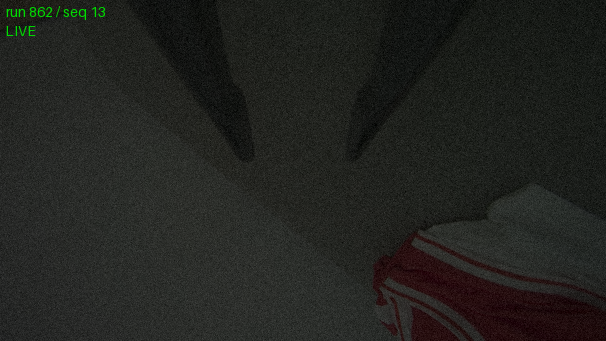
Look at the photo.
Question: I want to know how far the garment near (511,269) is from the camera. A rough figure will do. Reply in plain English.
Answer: About 6 inches from the camera.

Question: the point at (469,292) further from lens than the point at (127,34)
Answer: No.

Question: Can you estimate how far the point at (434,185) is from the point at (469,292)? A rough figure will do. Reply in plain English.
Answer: I'd say 4 inches.

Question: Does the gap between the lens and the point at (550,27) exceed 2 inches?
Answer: Yes.

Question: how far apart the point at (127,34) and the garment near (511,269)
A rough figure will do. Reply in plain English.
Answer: It comes to 22 inches.

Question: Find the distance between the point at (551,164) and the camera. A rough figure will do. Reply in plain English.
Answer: Roughly 5 inches from the viewpoint.

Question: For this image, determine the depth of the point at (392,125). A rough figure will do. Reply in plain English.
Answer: Roughly 7 inches.

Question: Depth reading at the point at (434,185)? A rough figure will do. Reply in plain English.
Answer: I'd say 7 inches.

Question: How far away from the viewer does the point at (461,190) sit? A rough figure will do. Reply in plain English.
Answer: It's 7 inches away.

